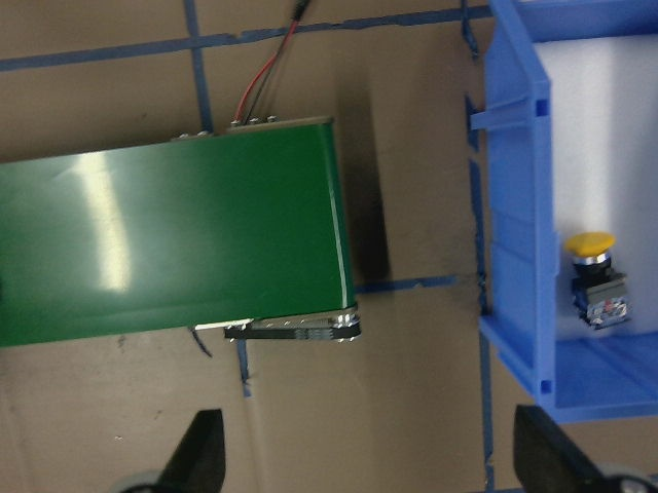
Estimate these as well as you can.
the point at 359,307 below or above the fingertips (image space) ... above
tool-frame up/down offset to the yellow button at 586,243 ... up by 0.033 m
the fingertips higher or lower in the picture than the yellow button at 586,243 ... lower
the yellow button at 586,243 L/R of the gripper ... right
